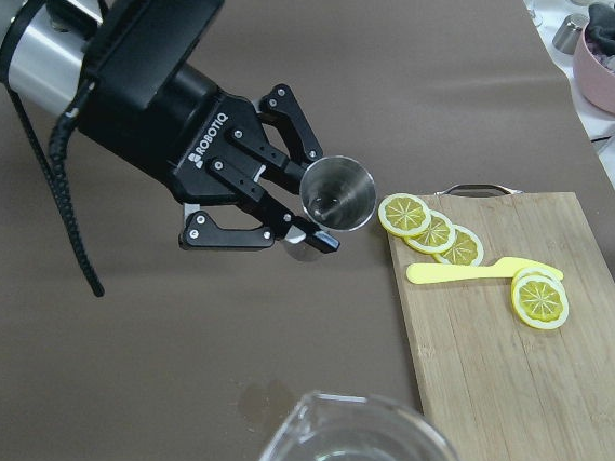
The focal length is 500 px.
Operator: Give the 3D distance separating the spot at (44, 330) and the spot at (524, 420). Roughly is fine. Answer in a sentence.
Robot: The Euclidean distance from the spot at (44, 330) to the spot at (524, 420) measures 0.45 meters.
Operator: What's the camera's distance to the spot at (382, 257)? Roughly is fine. Answer in a sentence.
Robot: The distance from the camera to the spot at (382, 257) is 0.55 meters.
Operator: Would the spot at (524, 420) be farther from the viewpoint than the spot at (419, 222)? Yes or no?
Robot: No
Operator: Of the two, the spot at (40, 373) and the spot at (400, 252), which is closest to the camera? Answer in a sentence.
Robot: Weighing the spot at (40, 373) against the spot at (400, 252) for camera distance, the nearer is the spot at (40, 373).
Operator: Find the depth of the spot at (496, 344). Roughly is fine. Answer in a sentence.
Robot: Relative to the camera, the spot at (496, 344) sits at a depth of 0.49 meters.
Operator: Depth to the spot at (44, 330), please. Roughly is fine. Answer in a sentence.
Robot: The camera sees the spot at (44, 330) at a depth of 0.47 meters.
Operator: how far away is the spot at (382, 257) from the spot at (419, 222)
Roughly is fine. Answer in a sentence.
Robot: Going straight from the spot at (419, 222) to the spot at (382, 257) covers 0.06 meters.
